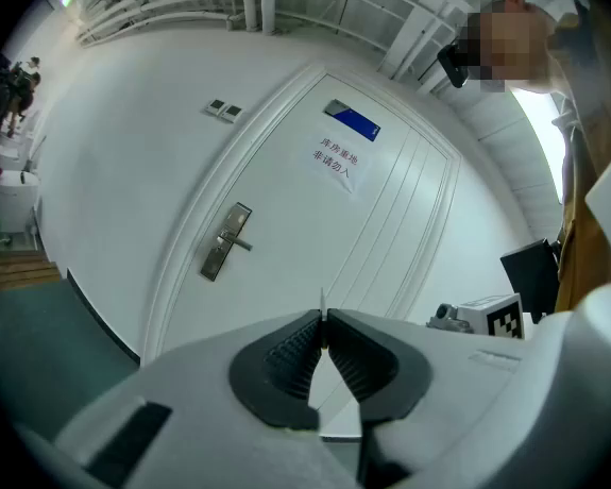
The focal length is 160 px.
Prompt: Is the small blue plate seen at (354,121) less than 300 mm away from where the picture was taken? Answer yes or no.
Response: no

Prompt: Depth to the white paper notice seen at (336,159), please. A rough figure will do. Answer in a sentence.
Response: The distance between the lens and the white paper notice seen at (336,159) is 635 mm.

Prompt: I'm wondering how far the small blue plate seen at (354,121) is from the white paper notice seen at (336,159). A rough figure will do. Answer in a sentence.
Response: distance from the white paper notice seen at (336,159) to the small blue plate seen at (354,121) is roughly 246 mm

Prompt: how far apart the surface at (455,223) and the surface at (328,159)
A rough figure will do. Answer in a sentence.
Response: The distance of the surface at (455,223) from the surface at (328,159) is about 801 mm.

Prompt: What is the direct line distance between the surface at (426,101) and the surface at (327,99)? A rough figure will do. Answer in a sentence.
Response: From the surface at (426,101) to the surface at (327,99) it is 643 mm.

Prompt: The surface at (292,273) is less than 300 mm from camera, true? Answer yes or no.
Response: no

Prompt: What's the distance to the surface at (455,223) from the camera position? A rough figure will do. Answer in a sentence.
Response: Looking through the camera, the surface at (455,223) is about 698 mm away.

